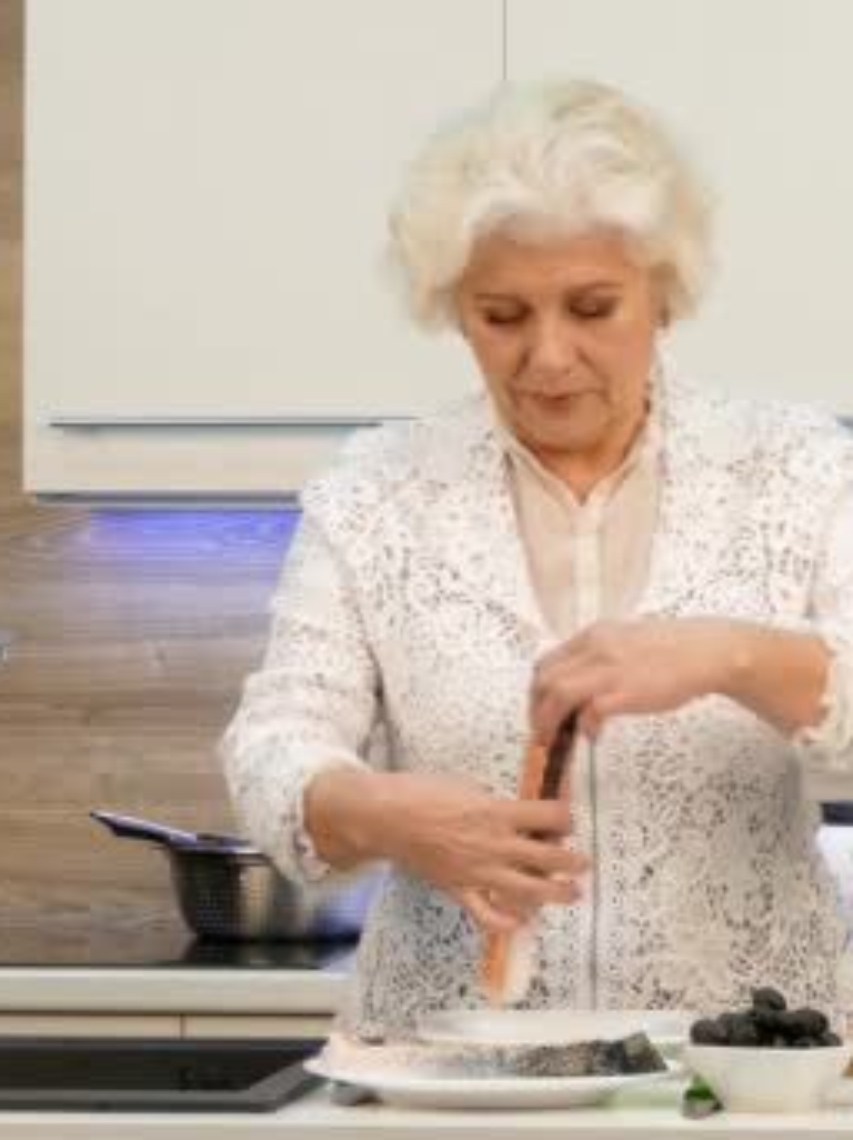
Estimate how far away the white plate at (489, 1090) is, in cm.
199.8
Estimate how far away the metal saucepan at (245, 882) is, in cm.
359.8
